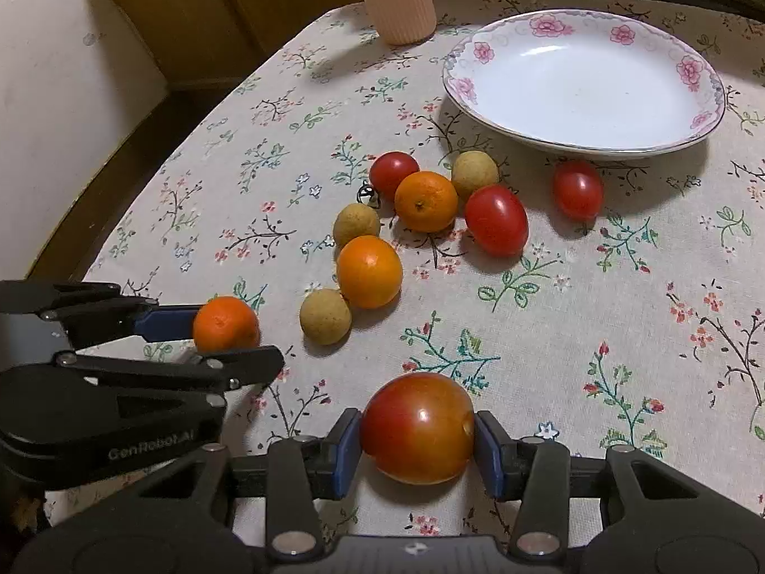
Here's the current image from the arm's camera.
In the camera image, is it false that the orange at (369, 266) isn't on the red tomato at (496, 218)'s left? Answer: yes
Listing them right to left as the camera sees them, which should I name first, the orange at (369, 266) or the red tomato at (496, 218)? Answer: the red tomato
